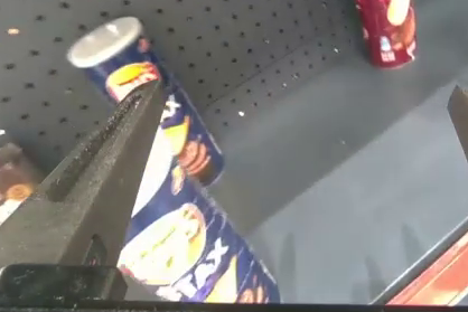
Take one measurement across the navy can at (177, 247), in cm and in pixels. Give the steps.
Actual span ≈ 6.6 cm
Edge pixels: (135, 279), (223, 213)
Apparent span = √((223 − 135)² + (279 − 213)²) = 110 px
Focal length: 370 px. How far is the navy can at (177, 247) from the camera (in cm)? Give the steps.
Distance from the camera = focal length × actual span ÷ apparent span = 370 × 6.6 ÷ 110 = 22.2 cm
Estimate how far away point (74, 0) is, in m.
0.335
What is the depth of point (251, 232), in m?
0.388
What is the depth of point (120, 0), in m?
0.356
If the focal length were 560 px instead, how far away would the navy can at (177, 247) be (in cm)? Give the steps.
Distance from the camera = focal length × actual span ÷ apparent span = 560 × 6.6 ÷ 110 = 33.6 cm
